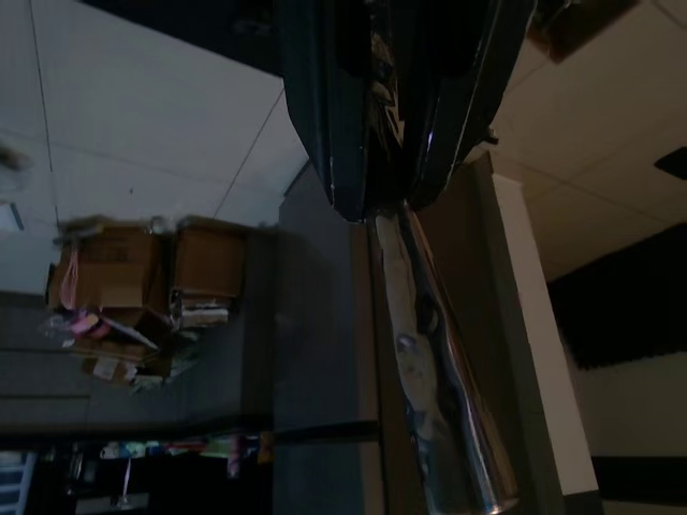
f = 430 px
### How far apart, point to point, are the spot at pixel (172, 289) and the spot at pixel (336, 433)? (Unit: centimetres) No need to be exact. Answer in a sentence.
The spot at pixel (172, 289) and the spot at pixel (336, 433) are 66 centimetres apart.

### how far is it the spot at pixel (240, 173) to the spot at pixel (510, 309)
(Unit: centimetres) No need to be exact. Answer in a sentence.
The actual distance between the spot at pixel (240, 173) and the spot at pixel (510, 309) is close to 80 centimetres.

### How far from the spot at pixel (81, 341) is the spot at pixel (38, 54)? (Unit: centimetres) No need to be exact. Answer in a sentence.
Taking depth into account, the spot at pixel (38, 54) and the spot at pixel (81, 341) are 76 centimetres apart.

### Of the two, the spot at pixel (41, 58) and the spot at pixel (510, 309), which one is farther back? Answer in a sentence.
Between the spot at pixel (41, 58) and the spot at pixel (510, 309), the one lying at greater depth is the spot at pixel (510, 309).

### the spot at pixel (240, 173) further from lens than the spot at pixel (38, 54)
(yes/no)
Yes

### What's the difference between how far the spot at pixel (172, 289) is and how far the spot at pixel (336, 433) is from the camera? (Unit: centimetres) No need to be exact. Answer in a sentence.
Seen from the camera, the spot at pixel (172, 289) lies further off than the spot at pixel (336, 433) by about 35 centimetres.

